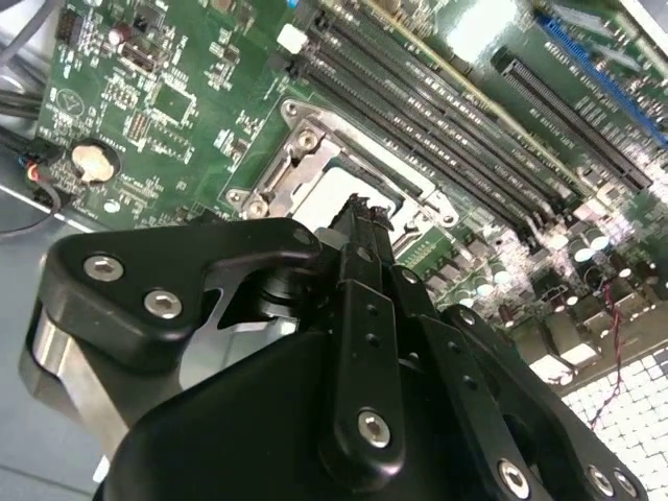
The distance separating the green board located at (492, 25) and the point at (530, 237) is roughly 97 mm.
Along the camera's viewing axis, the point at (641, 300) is 214 mm out.
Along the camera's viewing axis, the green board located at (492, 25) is 156 mm out.
